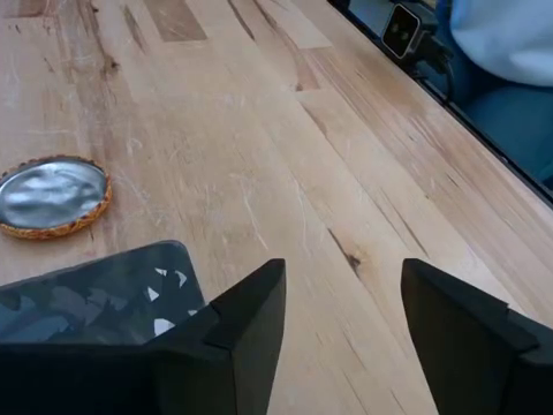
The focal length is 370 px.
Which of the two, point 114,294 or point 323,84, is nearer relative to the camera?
point 114,294

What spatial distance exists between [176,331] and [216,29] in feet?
1.263

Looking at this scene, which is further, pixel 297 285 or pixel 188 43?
pixel 188 43

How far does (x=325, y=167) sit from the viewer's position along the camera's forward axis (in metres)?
0.277

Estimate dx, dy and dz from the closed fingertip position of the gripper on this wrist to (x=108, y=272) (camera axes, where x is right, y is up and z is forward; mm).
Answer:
(-96, -11, 71)

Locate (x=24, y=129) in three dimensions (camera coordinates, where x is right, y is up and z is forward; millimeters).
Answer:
(-170, 53, 262)

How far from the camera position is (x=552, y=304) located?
224 millimetres

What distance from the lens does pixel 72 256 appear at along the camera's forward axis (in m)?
0.204

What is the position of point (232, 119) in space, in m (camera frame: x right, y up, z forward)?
(-0.034, 0.070, 0.298)

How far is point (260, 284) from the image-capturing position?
0.084m

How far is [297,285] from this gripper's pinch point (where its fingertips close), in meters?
0.106

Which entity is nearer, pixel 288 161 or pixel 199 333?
pixel 199 333

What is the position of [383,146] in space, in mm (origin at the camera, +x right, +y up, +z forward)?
(88, 50, 301)

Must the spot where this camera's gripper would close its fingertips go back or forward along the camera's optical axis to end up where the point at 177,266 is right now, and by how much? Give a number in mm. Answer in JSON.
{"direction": "forward", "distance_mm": 77}

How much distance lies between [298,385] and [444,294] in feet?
0.412

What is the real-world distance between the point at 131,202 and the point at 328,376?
15.3 centimetres

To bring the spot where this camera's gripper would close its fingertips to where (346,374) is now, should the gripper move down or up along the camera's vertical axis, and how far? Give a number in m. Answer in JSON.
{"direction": "down", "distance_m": 0.063}

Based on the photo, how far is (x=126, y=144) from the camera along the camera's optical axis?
0.868 feet

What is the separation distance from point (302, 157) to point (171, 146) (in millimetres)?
95

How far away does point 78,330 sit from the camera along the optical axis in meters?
0.167

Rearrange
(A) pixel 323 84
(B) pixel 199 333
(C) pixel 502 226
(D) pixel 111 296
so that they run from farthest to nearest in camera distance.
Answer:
(A) pixel 323 84, (C) pixel 502 226, (D) pixel 111 296, (B) pixel 199 333

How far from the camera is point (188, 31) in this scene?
37.6 centimetres

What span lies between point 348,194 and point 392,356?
0.113 metres

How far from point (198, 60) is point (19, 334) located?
0.264 m

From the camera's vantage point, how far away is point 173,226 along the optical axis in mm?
227

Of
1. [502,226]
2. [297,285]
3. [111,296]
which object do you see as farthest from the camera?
[502,226]

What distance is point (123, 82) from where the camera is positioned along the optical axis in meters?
0.309
